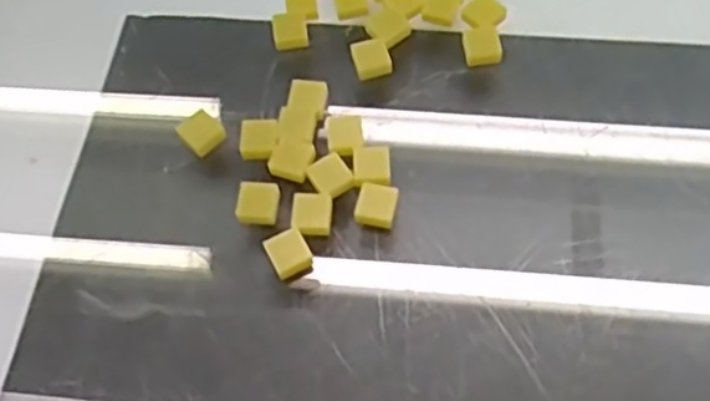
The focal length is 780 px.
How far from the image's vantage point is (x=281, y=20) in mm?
245

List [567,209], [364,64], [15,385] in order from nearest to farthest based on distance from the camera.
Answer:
[15,385]
[364,64]
[567,209]

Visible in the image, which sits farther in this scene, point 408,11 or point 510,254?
point 510,254

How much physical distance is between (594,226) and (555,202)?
61 millimetres

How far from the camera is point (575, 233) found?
1041mm

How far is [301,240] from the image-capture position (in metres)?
0.21

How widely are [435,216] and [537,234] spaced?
14.0 cm

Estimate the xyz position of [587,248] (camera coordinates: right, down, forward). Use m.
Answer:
(0.311, 0.064, 1.039)

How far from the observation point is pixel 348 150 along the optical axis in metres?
0.22

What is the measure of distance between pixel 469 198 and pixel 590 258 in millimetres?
180

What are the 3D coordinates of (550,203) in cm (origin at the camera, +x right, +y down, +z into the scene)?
(26.2, 0.4, 104.1)

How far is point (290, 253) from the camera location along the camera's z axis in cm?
21.1

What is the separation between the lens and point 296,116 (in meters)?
0.23

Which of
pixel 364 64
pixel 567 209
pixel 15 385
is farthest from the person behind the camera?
pixel 567 209

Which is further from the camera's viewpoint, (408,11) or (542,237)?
(542,237)

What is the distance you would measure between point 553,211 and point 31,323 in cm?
89.4

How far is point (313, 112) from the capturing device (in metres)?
0.23

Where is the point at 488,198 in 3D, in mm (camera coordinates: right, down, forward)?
(179, -3, 1049)

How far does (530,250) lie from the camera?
105.8 cm

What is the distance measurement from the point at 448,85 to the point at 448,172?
32.0cm

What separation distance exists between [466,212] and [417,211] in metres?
0.07

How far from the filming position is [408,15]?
243 millimetres

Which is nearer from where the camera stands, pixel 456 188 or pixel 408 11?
pixel 408 11
